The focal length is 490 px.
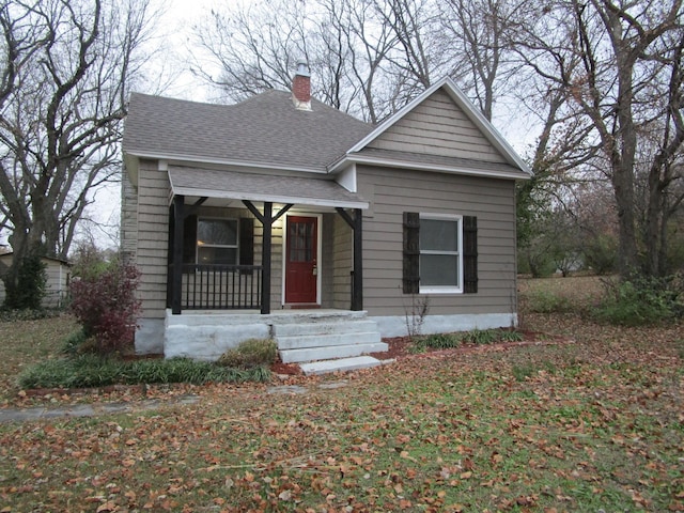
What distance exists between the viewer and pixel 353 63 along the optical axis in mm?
24562

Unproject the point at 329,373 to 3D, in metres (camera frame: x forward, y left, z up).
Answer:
(7.53, 0.19, -1.80)

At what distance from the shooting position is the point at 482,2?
14.7m

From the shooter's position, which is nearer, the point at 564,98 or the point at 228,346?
the point at 228,346

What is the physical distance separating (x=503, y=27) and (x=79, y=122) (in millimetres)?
16122

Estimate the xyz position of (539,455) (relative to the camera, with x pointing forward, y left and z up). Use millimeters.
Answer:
(3865, -1557, -1574)

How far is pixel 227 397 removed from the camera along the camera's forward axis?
20.5 ft

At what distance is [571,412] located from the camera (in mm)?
4914

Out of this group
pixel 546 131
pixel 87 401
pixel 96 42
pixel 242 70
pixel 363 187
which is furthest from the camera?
pixel 242 70

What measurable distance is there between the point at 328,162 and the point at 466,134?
3.13 metres

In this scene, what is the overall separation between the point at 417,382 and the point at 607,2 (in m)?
10.0

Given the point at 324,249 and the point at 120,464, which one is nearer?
the point at 120,464

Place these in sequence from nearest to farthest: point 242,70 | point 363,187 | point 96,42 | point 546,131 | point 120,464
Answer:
1. point 120,464
2. point 363,187
3. point 546,131
4. point 96,42
5. point 242,70

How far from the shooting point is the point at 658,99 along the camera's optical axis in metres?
10.8

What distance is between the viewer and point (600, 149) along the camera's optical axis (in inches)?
489

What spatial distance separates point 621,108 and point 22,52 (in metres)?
19.4

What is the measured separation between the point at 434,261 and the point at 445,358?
2879mm

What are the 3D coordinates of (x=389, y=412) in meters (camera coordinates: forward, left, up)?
(5.09, -0.49, -1.62)

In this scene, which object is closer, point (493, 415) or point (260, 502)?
point (260, 502)

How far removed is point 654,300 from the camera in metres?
11.1

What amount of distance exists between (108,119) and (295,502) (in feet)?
65.6

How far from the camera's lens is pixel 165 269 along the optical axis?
9180mm

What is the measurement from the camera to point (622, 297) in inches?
452
